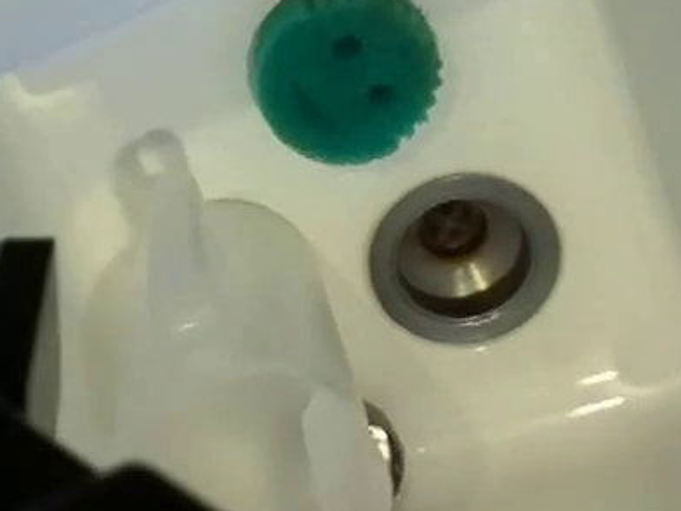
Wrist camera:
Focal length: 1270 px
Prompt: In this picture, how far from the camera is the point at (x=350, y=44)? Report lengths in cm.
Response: about 66.6 centimeters

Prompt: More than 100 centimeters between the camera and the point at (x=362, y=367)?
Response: no

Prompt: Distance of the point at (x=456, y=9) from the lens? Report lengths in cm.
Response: about 69.2 centimeters

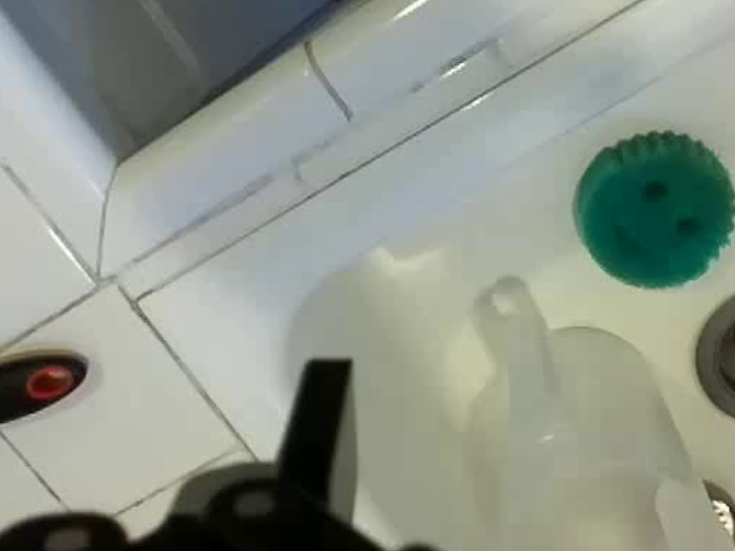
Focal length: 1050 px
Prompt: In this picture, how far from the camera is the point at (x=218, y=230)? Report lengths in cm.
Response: about 52.2 centimeters

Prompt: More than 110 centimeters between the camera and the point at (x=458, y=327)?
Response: no

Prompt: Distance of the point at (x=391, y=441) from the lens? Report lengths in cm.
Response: about 64.0 centimeters

